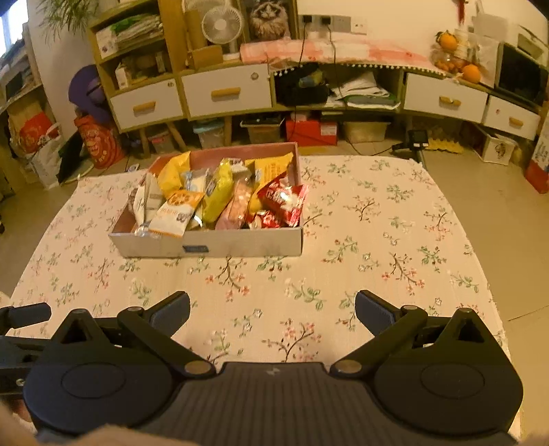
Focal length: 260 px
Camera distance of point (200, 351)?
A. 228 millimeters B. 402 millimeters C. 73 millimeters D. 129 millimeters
A
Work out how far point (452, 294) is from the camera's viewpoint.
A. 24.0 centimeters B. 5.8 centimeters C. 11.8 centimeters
A
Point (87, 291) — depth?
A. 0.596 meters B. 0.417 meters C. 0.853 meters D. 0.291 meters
D
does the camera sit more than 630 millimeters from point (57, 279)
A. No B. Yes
A
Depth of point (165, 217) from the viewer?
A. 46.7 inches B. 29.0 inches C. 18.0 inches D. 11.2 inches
D
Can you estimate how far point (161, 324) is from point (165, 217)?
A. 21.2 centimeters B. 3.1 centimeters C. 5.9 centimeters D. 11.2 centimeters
A
